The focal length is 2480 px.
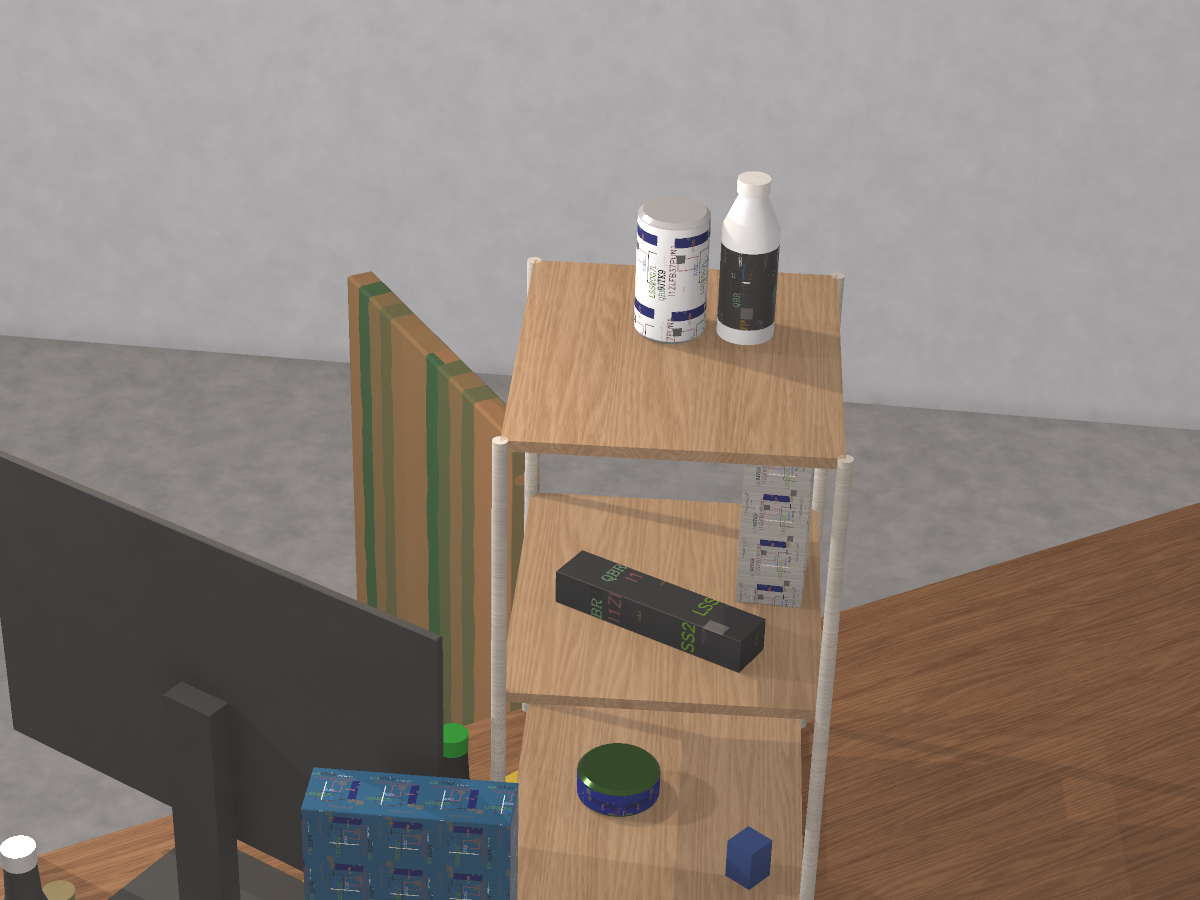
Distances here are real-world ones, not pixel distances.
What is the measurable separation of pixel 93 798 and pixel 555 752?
160.1 cm

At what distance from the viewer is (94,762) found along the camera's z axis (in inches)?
93.70

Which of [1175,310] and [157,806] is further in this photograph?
[1175,310]

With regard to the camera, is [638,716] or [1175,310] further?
[1175,310]

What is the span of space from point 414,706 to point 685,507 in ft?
1.754

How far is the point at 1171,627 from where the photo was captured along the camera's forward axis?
285.5cm

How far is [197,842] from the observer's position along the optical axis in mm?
2292

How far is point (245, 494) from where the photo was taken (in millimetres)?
4789

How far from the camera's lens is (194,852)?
7.552 ft

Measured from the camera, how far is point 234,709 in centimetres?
221.9

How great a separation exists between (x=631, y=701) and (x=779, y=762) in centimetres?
40.2

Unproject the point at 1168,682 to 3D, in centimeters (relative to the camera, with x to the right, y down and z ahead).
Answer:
(63.3, 25.9, 276.2)

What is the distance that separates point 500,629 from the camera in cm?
220.5

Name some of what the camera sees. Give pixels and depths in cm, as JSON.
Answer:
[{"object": "bottle", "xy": [749, 264], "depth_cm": 222.8}, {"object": "block", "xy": [748, 857], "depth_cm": 240.7}]

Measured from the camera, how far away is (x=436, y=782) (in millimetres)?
2079

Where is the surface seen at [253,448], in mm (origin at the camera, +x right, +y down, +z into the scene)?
(-690, -3, 4938)

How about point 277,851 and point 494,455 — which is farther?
point 277,851

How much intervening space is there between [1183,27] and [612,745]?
2.615 m
